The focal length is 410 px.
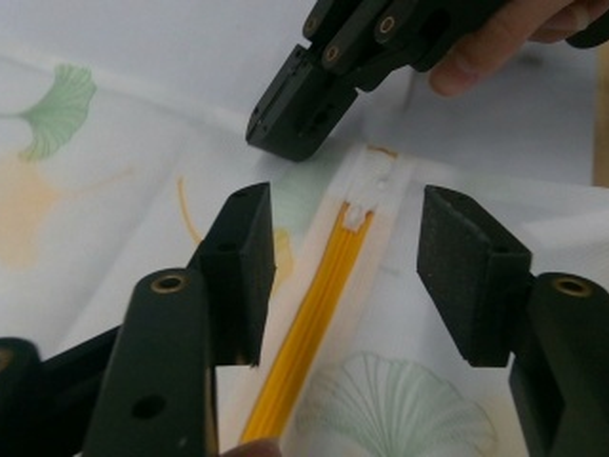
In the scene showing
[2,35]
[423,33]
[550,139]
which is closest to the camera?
[423,33]

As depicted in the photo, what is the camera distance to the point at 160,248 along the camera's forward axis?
151mm

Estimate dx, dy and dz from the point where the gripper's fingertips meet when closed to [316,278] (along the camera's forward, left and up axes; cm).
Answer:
(3.2, 1.0, -1.5)

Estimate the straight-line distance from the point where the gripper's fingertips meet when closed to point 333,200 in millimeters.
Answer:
49

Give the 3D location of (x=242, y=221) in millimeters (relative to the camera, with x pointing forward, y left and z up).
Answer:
(86, 13, 1)

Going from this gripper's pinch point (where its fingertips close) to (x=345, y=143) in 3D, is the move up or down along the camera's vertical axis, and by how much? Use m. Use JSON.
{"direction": "up", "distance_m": 0.037}

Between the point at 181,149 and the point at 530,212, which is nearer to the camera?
the point at 530,212

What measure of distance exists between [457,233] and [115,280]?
11.7cm

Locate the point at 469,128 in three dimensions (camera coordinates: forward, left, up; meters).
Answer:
(0.174, -0.071, 0.043)

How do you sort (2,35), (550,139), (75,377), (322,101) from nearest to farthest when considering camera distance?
(75,377) < (322,101) < (550,139) < (2,35)

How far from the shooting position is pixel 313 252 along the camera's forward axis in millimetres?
148

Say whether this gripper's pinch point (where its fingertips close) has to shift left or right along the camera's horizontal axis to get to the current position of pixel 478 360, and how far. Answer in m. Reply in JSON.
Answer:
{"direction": "right", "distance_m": 0.020}

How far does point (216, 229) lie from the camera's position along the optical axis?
8.4 centimetres

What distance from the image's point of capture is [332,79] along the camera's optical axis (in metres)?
0.138

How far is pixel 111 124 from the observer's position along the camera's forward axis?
18.0cm

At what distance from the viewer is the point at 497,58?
12.9 centimetres

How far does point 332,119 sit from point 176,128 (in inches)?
2.82

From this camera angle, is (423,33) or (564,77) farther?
(564,77)

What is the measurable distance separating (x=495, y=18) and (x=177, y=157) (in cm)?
12.5

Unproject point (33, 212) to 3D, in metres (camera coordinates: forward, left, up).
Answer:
(0.160, 0.103, 0.006)

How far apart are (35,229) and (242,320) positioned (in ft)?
0.390

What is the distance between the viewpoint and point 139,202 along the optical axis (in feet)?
0.528

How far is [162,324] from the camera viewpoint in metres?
0.064

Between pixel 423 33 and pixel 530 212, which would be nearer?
pixel 423 33

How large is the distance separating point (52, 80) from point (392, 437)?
20.7cm

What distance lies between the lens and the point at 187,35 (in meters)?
0.209
